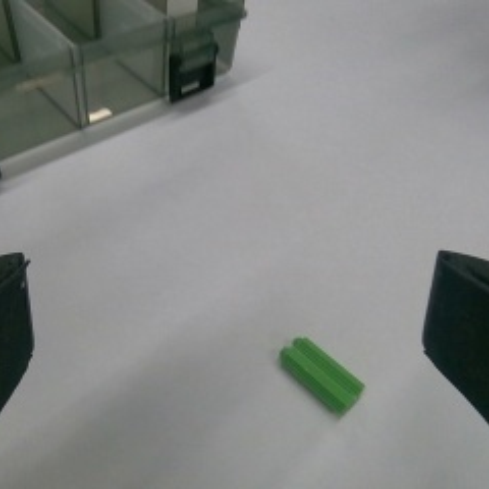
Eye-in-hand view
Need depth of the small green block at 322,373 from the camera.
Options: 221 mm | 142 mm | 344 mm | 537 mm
142 mm
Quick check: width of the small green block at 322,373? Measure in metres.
0.012 m
